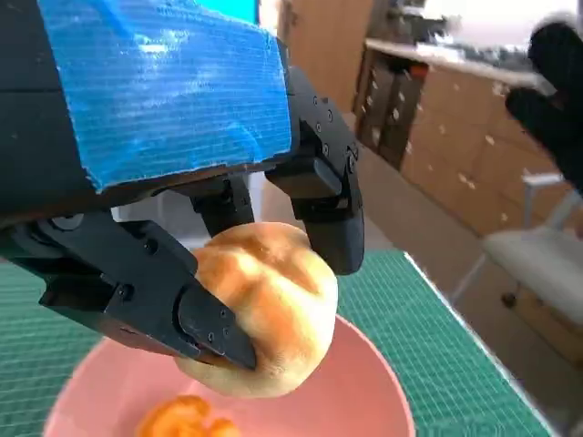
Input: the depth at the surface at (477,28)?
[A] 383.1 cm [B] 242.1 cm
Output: B
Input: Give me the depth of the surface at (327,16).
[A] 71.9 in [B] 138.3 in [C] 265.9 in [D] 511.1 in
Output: B
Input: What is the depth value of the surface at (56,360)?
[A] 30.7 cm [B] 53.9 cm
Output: A
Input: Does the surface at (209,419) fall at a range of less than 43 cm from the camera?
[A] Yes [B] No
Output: A
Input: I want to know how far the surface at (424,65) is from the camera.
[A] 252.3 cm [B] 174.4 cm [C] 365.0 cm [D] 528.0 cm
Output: A
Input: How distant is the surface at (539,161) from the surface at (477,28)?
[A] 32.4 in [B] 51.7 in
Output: B
